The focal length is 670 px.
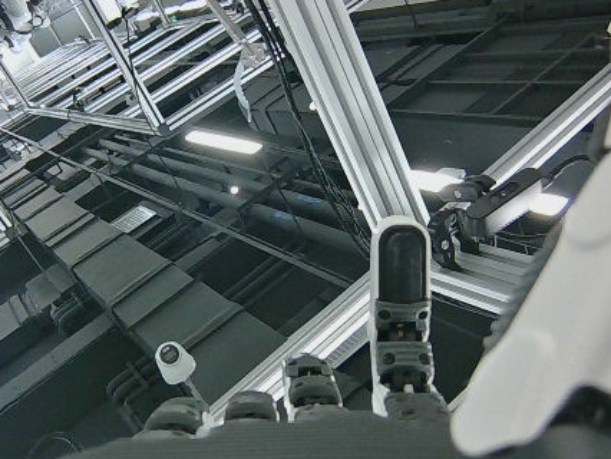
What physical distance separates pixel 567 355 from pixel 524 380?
0.044 ft

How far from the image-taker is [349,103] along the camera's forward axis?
0.678 m

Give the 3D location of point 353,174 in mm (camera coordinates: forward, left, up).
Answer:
(719, -51, 59)

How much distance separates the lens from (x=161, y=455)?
0.166m

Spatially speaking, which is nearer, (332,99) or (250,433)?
(250,433)

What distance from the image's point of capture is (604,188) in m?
0.213

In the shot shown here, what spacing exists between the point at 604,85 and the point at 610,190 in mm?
775

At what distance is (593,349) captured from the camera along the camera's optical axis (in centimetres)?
18.4

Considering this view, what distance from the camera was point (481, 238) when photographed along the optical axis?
0.618 meters

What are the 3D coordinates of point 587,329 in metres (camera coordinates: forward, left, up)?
(0.187, -0.077, -0.027)

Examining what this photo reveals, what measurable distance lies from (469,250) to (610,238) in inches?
19.25

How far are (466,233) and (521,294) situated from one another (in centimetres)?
42.4

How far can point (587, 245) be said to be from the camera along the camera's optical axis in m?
0.203

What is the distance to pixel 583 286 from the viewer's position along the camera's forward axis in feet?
0.639

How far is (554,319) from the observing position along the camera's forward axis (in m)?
0.193

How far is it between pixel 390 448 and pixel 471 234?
0.469 meters

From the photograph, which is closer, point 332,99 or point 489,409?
point 489,409

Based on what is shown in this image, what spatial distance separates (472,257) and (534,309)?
1.604 feet

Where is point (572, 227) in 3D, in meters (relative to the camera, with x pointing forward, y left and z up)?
(0.211, -0.082, 0.001)

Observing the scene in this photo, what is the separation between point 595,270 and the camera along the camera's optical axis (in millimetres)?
196
